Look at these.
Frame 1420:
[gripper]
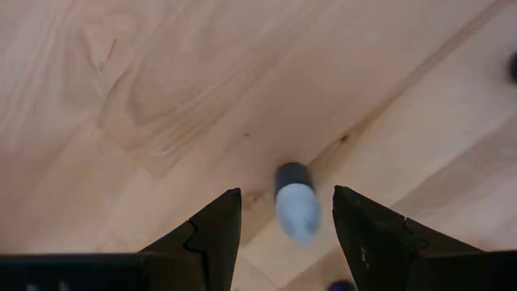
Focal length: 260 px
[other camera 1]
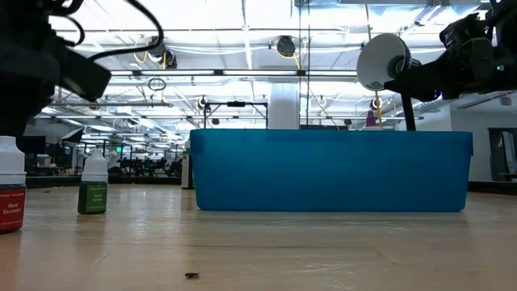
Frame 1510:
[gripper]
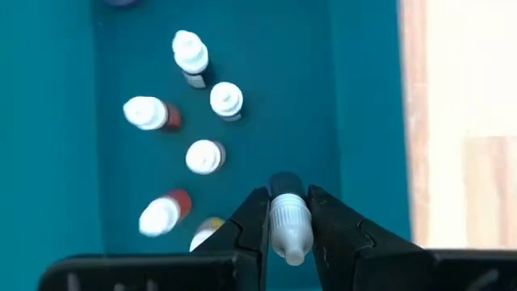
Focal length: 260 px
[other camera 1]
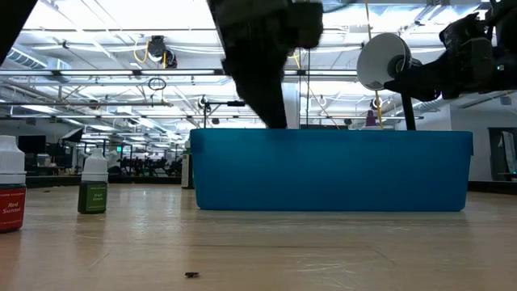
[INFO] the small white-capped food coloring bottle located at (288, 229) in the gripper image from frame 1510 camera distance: 84 millimeters
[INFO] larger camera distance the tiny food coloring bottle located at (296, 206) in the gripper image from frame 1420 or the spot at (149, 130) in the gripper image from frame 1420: the spot at (149, 130) in the gripper image from frame 1420
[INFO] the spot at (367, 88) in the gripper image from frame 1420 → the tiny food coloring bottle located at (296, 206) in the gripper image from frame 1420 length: 67 millimeters
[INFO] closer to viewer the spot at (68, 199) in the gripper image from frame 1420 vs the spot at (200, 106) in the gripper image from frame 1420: the spot at (200, 106) in the gripper image from frame 1420
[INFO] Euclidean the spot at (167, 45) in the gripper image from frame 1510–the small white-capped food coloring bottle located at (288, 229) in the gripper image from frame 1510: 159 millimeters
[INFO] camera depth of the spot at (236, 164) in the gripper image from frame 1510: 185 millimeters
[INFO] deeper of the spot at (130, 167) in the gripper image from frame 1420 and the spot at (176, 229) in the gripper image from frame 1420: the spot at (130, 167) in the gripper image from frame 1420
